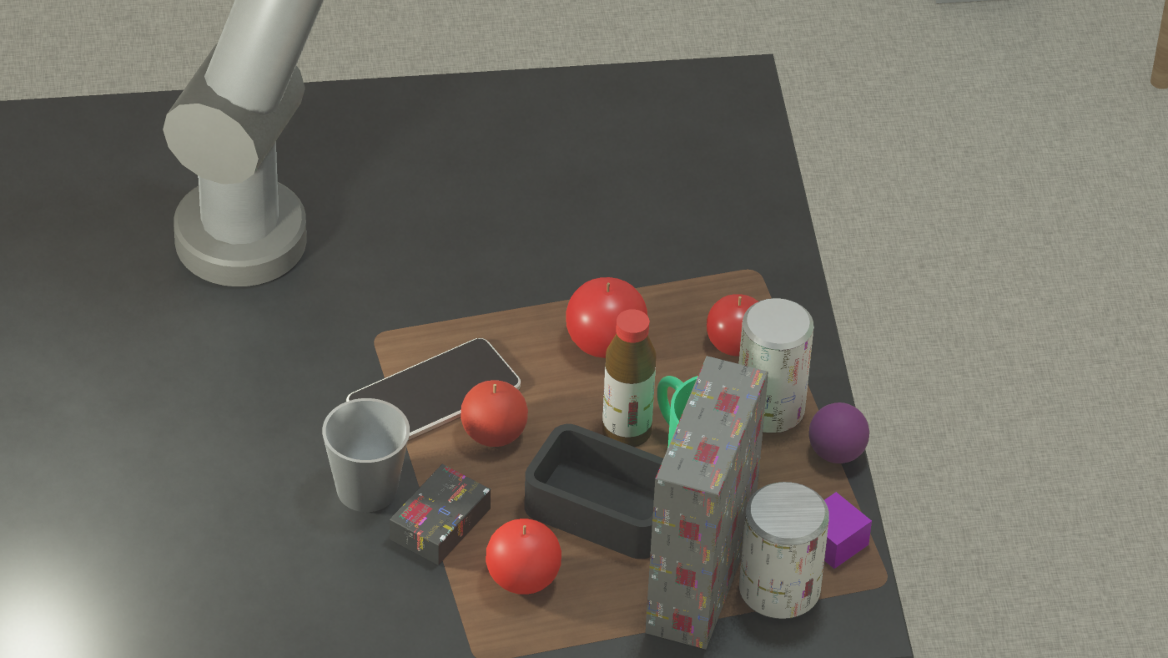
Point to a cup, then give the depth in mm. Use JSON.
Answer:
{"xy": [366, 452], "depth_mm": 3552}

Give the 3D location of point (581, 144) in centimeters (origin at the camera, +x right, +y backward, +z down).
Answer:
(-0.2, -387.9, -18.6)

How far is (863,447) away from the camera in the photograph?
356.4 centimetres

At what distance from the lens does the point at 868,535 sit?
3507 millimetres

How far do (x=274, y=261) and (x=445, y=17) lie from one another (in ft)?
4.56

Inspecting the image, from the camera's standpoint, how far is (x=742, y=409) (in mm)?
3346

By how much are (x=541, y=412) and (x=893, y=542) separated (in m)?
0.93

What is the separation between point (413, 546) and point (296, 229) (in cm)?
40.2

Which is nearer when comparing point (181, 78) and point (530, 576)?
point (530, 576)

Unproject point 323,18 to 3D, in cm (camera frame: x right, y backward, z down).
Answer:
(-34.3, -504.4, -40.8)

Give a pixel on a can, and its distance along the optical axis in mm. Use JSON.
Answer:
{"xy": [781, 356], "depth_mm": 3530}

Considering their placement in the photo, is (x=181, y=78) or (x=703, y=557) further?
(x=181, y=78)

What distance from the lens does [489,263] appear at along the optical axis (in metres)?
3.76

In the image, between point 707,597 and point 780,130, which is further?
point 780,130

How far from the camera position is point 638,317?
138.07 inches

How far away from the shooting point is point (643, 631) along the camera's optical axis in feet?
11.29

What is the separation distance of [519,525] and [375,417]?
0.18 m

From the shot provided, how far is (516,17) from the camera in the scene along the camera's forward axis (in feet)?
16.59

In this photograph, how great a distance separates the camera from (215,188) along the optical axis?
3669 millimetres
